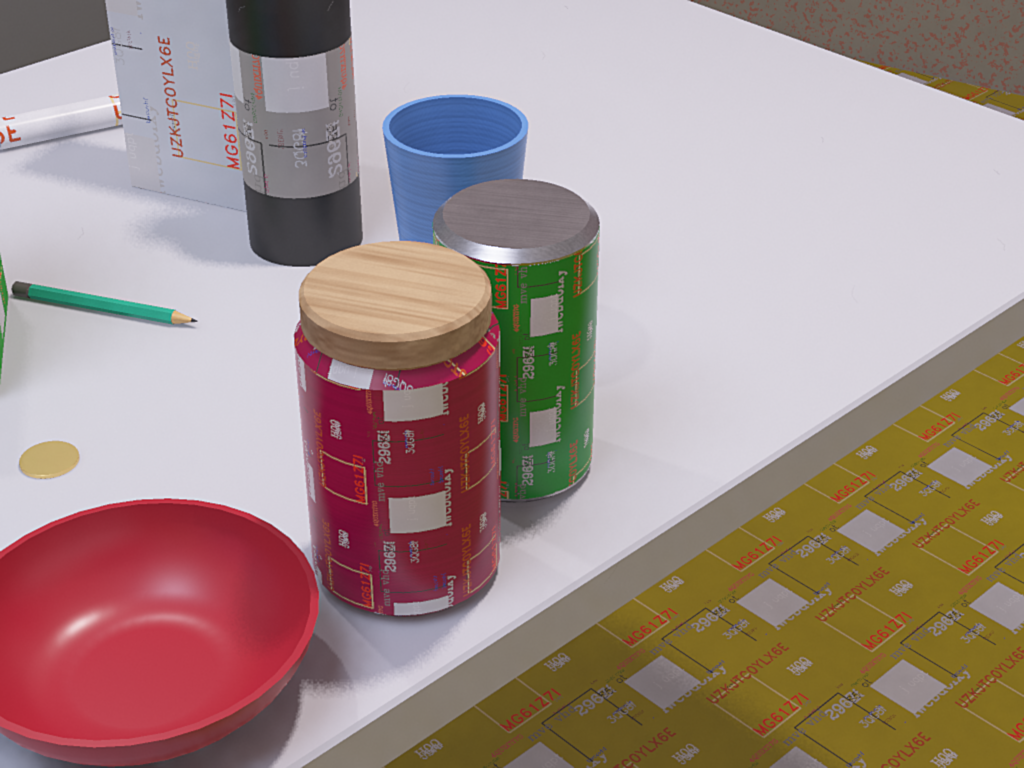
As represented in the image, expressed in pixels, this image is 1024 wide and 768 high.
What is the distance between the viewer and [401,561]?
624 mm

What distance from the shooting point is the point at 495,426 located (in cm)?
62.3

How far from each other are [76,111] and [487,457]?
0.479 meters

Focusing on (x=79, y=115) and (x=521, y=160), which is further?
(x=79, y=115)

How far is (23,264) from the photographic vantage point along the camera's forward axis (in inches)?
34.29

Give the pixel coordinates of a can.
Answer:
(536, 322)

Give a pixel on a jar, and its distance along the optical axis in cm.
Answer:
(400, 425), 59.0 cm

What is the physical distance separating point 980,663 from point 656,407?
4.068 feet

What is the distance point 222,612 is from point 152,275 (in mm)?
274

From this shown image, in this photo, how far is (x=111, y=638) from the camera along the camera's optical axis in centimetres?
63.1

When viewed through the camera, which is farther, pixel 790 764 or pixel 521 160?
pixel 790 764

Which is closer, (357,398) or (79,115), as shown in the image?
(357,398)

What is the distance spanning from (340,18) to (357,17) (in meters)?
0.348

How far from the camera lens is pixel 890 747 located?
69.76 inches

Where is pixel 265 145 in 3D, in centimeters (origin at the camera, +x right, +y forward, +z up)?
(-12.2, 83.3, 11.8)

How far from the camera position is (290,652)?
60.3 centimetres

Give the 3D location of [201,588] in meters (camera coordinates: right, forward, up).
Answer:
(-0.119, 0.646, -0.079)

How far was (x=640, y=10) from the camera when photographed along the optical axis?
116.0 centimetres

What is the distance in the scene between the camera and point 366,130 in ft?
3.290
